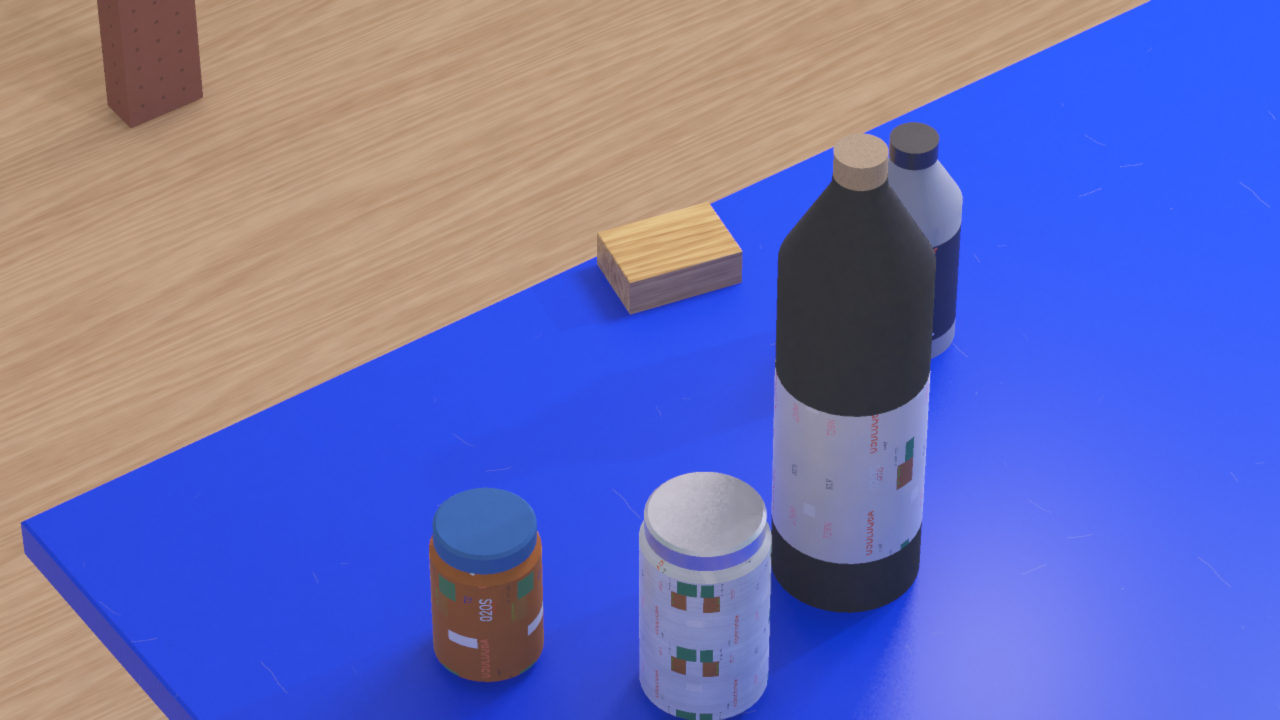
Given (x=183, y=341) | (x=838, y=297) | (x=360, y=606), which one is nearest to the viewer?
(x=838, y=297)

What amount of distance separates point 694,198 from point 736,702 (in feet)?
4.67

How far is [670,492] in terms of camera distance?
251.4 cm

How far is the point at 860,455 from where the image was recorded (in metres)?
2.55

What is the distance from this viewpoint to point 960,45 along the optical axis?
4.10 m

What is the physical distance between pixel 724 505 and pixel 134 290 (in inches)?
56.54

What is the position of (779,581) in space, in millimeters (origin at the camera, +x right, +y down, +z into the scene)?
(82, 130, 2650)

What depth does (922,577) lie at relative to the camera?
104.54 inches

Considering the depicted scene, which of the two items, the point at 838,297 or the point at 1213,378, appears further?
the point at 1213,378

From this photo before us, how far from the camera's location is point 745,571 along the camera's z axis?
2.49 meters

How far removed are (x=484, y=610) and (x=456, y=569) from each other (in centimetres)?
2.9

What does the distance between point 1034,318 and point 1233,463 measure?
6.81 inches

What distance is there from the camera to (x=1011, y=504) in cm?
270.1

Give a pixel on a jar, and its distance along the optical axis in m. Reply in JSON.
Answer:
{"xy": [486, 585], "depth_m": 2.533}

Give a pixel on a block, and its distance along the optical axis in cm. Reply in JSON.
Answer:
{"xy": [669, 257], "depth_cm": 282.9}

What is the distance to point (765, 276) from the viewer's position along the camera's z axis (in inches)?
112.45

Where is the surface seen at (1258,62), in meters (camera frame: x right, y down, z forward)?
(0.412, -0.198, 3.017)

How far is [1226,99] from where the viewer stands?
9.803 ft
